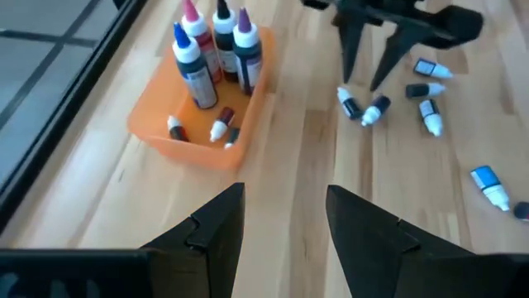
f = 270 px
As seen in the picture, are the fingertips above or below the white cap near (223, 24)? In the picture, the fingertips are below the white cap near (223, 24).
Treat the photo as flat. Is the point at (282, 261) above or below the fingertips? The point at (282, 261) appears below the fingertips in the photo.
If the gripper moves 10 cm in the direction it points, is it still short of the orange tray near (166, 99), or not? Yep
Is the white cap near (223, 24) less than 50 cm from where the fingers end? Yep
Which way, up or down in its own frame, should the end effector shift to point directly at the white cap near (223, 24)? To aim directly at the white cap near (223, 24), the end effector must shift, in its own frame, up.
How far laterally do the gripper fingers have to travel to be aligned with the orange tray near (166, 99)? The side offset from the fingertips to the orange tray near (166, 99) works out to 14.2 cm to the left.
